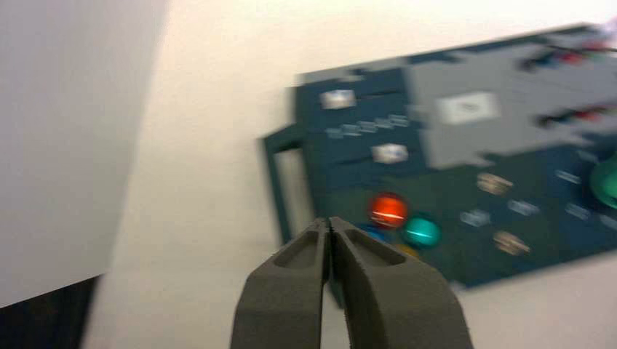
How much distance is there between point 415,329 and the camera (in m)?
0.069

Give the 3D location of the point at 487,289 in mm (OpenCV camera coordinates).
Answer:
(205, 129, 355)

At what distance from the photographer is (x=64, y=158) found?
0.248 meters

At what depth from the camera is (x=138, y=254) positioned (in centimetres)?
34.1

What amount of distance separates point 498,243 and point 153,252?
1.123ft

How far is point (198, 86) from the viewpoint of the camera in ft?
1.195

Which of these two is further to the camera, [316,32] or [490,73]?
[316,32]

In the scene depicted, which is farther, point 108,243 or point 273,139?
point 108,243

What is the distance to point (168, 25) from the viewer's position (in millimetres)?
367

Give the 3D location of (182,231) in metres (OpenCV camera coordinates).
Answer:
(-0.137, 0.061, 0.346)

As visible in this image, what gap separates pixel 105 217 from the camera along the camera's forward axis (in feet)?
1.034

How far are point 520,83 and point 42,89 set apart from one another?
393 mm

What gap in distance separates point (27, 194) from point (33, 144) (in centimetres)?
3.6

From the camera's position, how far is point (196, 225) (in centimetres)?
34.7

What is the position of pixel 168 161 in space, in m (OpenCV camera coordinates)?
(-0.156, -0.016, 0.354)

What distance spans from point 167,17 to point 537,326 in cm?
55.3

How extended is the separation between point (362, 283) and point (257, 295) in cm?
3.0

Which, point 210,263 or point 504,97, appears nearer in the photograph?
point 504,97

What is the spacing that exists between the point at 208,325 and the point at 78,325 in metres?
0.131

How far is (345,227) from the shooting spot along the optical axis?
0.124 metres

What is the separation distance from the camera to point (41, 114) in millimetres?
219
